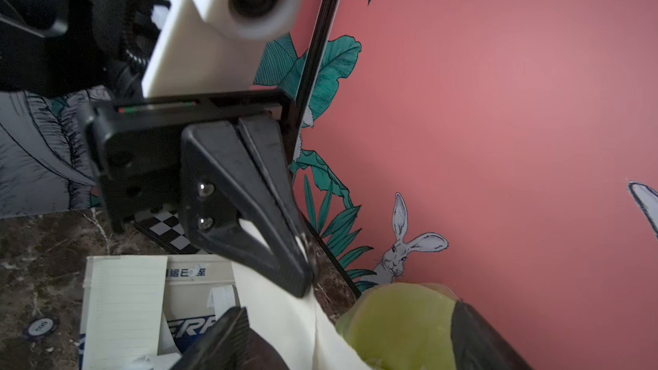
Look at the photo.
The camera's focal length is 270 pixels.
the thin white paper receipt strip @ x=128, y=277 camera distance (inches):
12.0
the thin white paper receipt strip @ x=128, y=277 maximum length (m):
0.121
